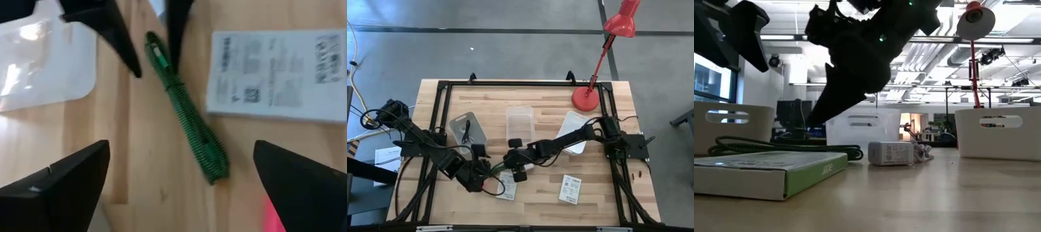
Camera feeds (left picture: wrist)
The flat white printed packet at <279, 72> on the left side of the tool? no
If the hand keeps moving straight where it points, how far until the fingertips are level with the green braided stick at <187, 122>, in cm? Still 9.5 centimetres.
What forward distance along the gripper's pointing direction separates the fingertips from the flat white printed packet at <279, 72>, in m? 0.099 metres in the pointing direction.
